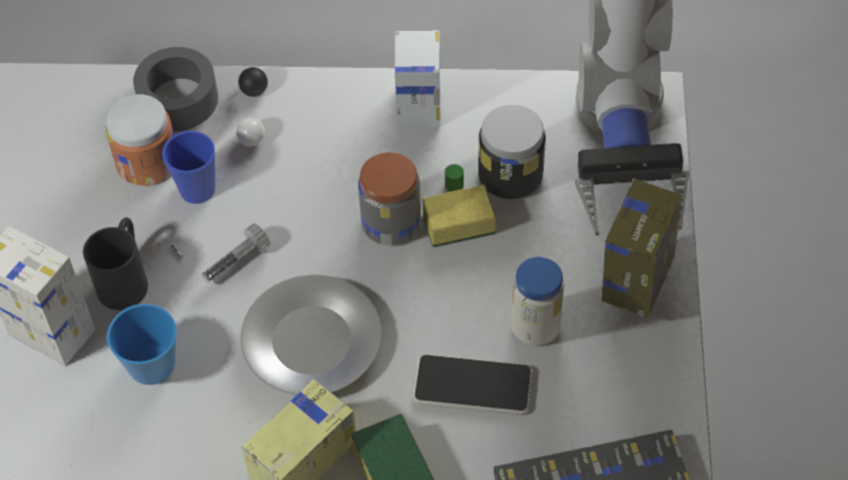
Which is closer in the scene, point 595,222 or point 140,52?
point 595,222

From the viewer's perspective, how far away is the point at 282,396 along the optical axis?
80.43 inches

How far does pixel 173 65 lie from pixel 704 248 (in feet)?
3.521

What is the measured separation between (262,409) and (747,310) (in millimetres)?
1107

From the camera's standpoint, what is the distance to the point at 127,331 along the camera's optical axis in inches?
80.66

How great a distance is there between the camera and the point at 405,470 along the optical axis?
1938 millimetres

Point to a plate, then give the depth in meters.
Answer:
(310, 333), 2.089 meters

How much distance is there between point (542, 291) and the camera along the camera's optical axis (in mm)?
1980

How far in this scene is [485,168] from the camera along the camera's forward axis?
85.43 inches

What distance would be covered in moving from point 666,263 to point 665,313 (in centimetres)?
7.7

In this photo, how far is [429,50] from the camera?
7.218 ft

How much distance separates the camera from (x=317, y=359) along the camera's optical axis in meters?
2.067

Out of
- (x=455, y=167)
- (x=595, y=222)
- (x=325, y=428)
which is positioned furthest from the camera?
(x=455, y=167)

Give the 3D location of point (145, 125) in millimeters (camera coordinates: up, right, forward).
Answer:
(151, -368, 2158)

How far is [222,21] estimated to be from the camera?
10.580ft

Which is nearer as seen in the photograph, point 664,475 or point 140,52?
point 664,475

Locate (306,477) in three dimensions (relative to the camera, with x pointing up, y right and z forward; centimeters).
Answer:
(-28.3, -14.0, 194.6)

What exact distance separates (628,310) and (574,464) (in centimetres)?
22.9
